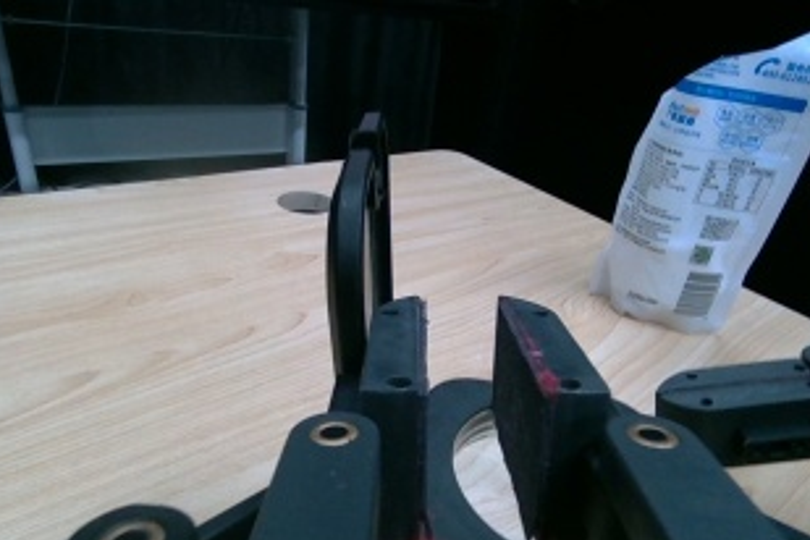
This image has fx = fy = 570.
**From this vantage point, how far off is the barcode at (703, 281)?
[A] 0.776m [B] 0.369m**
B

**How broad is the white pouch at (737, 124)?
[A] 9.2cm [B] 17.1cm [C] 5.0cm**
A

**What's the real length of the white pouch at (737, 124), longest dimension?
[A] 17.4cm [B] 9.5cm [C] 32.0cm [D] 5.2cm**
A

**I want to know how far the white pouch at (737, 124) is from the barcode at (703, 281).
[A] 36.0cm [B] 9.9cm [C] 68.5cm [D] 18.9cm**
B

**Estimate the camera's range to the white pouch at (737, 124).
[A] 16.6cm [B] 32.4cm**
B

